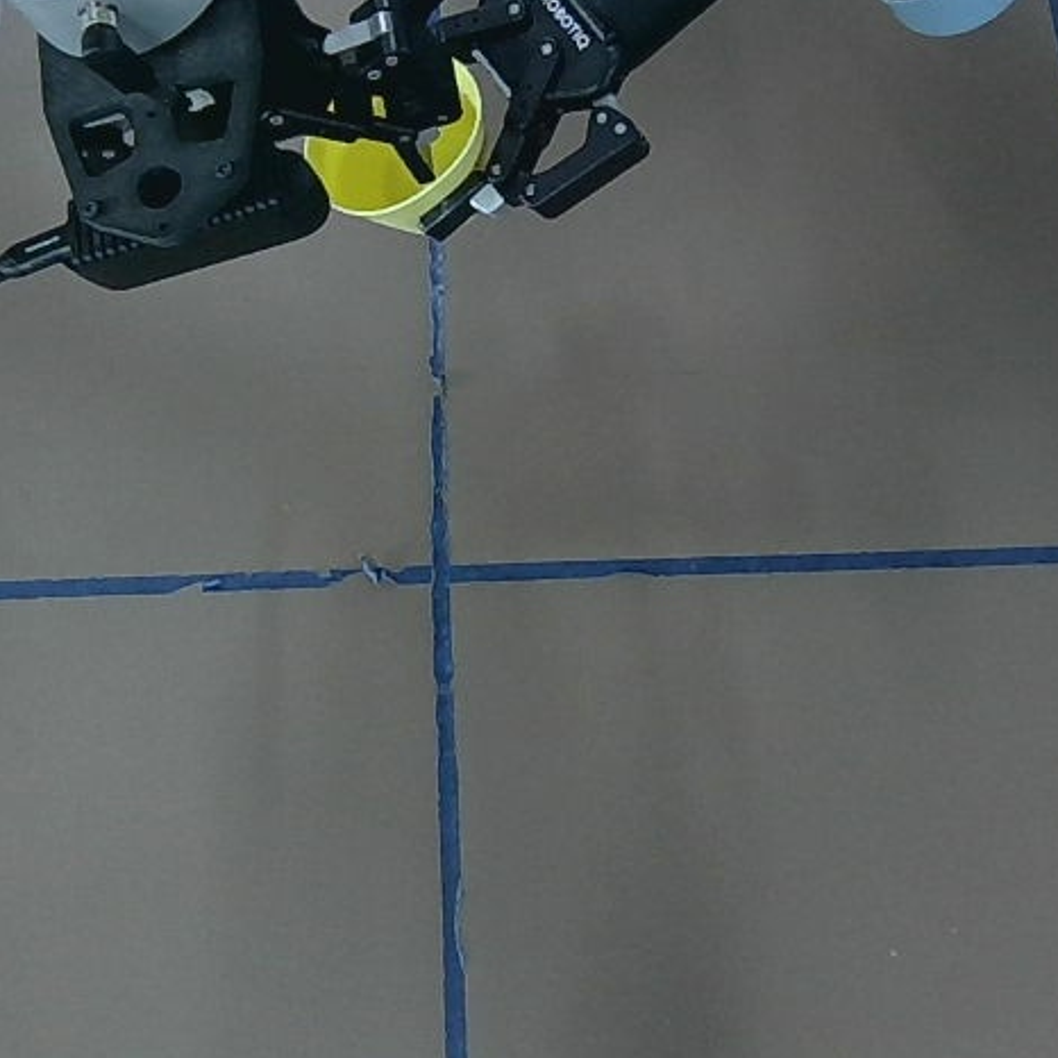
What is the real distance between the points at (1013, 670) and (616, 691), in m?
0.210
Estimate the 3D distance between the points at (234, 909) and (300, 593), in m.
0.161
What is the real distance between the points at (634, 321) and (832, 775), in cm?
27.4
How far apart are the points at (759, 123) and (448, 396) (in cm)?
26.3
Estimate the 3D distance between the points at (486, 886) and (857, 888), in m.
0.184
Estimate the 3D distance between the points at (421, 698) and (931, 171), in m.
0.444
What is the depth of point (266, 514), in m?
0.846
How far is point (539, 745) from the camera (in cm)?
80.3
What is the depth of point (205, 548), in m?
0.837
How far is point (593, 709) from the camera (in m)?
0.810
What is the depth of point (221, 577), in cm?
82.8
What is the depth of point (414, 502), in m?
0.850
